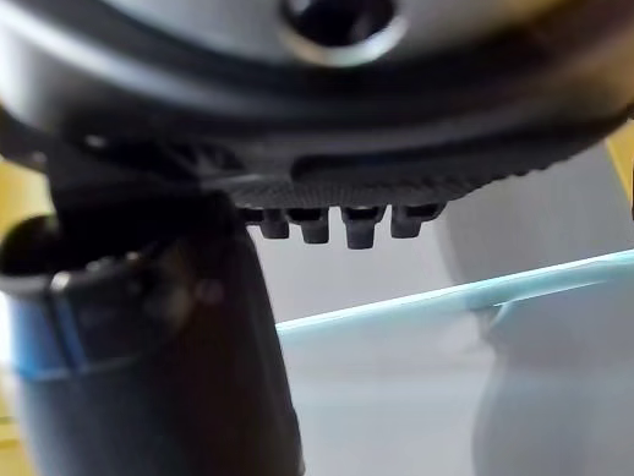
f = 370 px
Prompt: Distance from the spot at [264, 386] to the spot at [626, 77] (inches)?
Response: 3.0 in.

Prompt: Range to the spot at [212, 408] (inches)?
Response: 2.2 in.

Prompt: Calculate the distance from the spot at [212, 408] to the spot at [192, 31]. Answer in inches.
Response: 2.1 in.

